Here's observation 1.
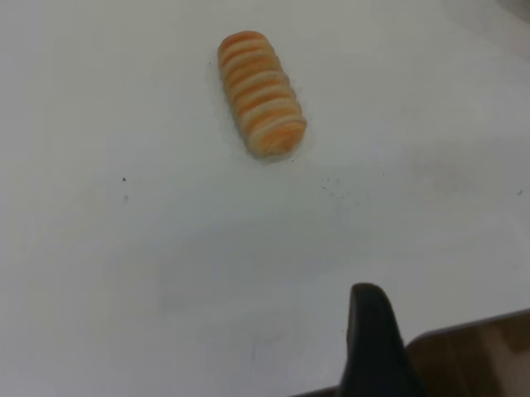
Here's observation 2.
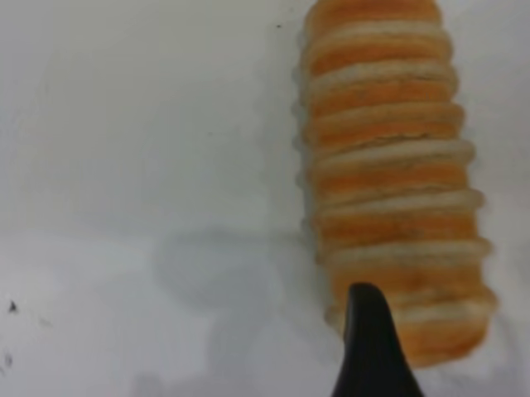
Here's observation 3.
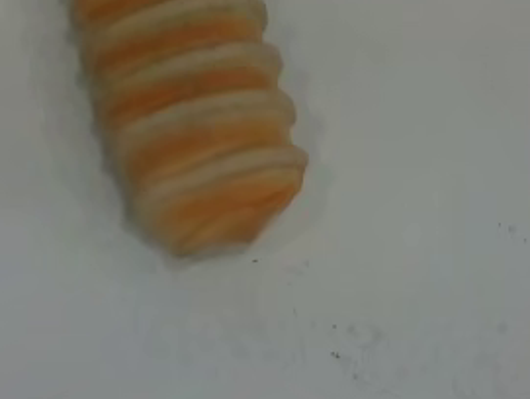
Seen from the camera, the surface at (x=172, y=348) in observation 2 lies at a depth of 16 centimetres.
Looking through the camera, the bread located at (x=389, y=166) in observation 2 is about 14 centimetres away.
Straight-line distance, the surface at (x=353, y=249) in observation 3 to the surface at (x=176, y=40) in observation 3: 9 centimetres.
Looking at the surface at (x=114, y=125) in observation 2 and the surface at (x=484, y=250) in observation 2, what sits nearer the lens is the surface at (x=484, y=250) in observation 2.
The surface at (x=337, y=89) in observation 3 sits 40 centimetres from the camera.
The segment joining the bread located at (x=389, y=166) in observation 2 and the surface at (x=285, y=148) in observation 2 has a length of 5 centimetres.
